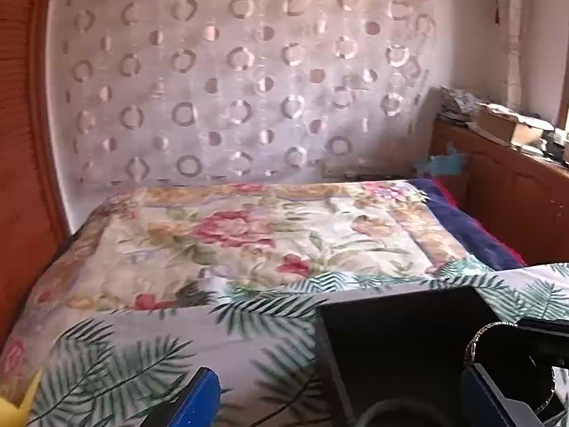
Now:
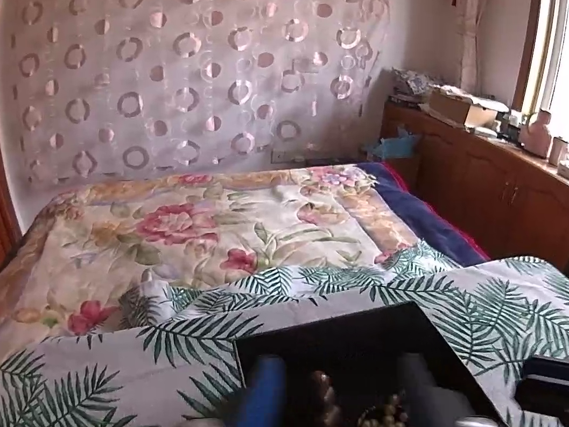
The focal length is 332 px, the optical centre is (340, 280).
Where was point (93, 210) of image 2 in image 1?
[149, 212]
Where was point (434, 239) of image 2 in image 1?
[482, 254]
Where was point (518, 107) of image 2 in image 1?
[562, 126]
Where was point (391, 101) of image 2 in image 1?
[439, 119]
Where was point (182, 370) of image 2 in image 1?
[256, 342]
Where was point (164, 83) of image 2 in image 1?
[218, 95]
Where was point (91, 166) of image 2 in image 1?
[144, 172]
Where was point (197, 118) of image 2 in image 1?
[250, 131]
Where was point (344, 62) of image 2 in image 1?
[394, 80]
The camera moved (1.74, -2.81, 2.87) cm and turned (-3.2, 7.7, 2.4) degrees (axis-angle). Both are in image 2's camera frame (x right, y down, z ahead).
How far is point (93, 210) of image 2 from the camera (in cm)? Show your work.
In image 1: (149, 212)
Lens distortion: too large to triangulate
Estimated depth ≈ 87.2 cm
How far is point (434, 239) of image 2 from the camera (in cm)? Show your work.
In image 1: (482, 254)
Lens distortion: too large to triangulate
Estimated depth ≈ 100.1 cm
